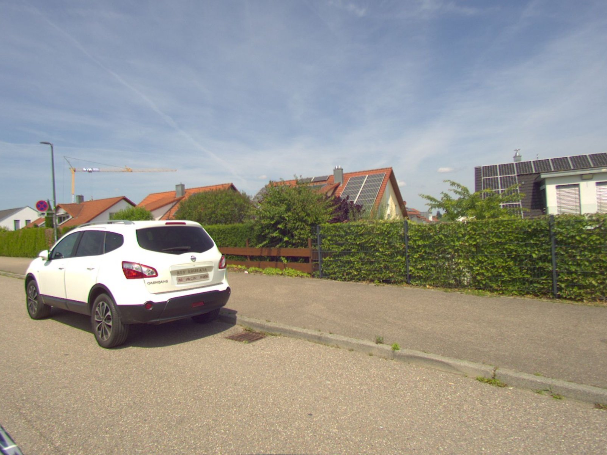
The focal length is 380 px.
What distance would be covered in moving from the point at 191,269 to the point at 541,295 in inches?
226

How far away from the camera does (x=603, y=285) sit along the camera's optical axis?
6.35 metres

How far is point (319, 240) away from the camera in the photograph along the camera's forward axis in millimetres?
9383

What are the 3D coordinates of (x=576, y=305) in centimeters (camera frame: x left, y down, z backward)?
(-409, 113, -598)

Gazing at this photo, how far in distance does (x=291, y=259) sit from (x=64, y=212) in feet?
148

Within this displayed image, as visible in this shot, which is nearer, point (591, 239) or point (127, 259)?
point (127, 259)

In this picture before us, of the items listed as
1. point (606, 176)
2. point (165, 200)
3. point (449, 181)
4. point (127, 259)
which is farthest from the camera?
point (165, 200)

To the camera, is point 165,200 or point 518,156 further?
point 165,200

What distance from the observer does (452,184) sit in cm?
1470

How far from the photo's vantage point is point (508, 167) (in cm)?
2703

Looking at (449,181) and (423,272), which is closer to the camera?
(423,272)

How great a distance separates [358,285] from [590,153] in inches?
984

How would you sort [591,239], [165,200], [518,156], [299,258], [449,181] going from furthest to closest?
[165,200], [518,156], [449,181], [299,258], [591,239]

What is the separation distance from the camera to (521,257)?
6939 mm

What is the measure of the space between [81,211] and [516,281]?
168ft

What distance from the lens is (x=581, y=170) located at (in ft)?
69.3

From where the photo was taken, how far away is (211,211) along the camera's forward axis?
1364 centimetres

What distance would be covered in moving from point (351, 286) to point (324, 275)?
4.45 feet

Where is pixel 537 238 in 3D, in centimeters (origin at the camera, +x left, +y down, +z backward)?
(-395, 18, -667)

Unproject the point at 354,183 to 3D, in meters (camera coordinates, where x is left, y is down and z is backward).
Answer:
(-4.09, -3.47, -30.86)

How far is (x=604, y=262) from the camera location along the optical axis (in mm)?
6244

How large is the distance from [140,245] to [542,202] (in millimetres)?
24541

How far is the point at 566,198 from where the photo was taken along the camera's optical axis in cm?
2165
